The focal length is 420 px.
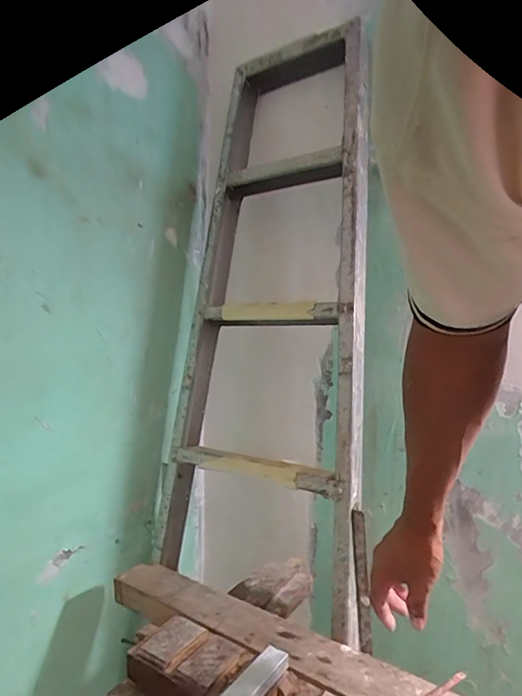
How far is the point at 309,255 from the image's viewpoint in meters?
1.132

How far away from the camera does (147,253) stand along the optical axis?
3.500 feet

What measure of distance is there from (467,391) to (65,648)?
1012 millimetres

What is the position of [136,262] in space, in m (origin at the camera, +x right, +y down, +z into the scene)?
(-0.306, -0.210, 1.048)

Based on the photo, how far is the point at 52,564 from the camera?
0.895 m

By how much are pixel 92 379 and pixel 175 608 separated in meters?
0.563

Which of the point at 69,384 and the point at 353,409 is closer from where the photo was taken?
the point at 353,409

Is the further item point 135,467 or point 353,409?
point 135,467

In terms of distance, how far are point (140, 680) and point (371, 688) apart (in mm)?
355

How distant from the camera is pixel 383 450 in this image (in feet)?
3.371

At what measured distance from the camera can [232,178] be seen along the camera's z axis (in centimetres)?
108.8

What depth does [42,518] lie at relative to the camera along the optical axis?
891 millimetres

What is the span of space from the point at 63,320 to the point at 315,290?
61.4 cm

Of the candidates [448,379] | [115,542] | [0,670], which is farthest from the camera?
[115,542]

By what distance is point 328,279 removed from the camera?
111.5 cm

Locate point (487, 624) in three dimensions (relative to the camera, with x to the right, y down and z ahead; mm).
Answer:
(481, 587, 903)

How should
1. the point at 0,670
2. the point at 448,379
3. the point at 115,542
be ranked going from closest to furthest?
the point at 448,379 → the point at 0,670 → the point at 115,542

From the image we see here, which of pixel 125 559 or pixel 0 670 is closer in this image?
pixel 0 670

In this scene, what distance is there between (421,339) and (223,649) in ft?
1.935

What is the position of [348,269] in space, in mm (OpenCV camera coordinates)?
(178, -160, 870)

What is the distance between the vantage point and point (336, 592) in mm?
769

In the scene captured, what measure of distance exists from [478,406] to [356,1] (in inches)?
43.34

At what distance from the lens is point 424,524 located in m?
0.490
